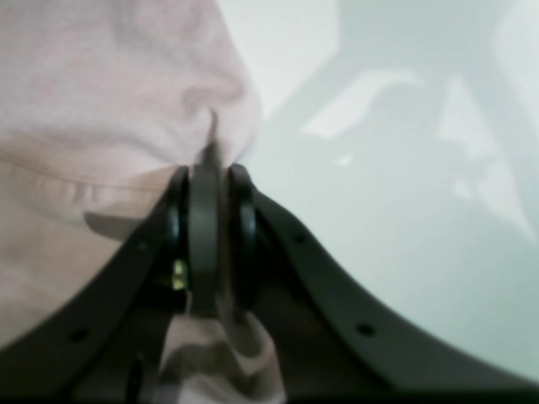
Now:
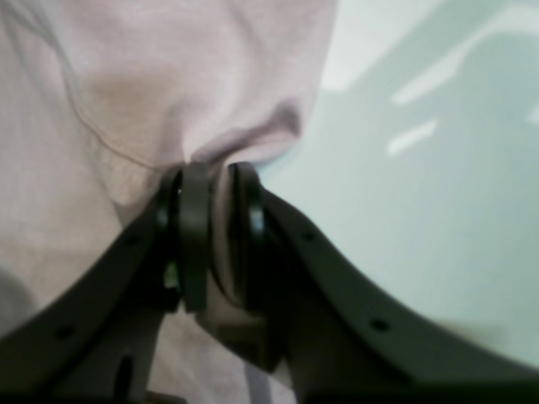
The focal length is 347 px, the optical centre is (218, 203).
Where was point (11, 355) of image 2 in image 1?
on the gripper
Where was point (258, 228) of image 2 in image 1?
on the gripper
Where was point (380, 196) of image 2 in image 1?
hidden
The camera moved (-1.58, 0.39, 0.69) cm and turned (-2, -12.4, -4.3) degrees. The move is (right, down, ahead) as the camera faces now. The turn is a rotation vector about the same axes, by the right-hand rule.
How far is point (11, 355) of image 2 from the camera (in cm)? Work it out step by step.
Same point in image 1: it moves with the camera, so can't triangulate
Estimated depth ≈ 5.3 cm
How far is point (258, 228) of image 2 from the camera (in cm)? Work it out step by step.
Same point in image 1: it moves with the camera, so can't triangulate
Estimated depth ≈ 9.2 cm
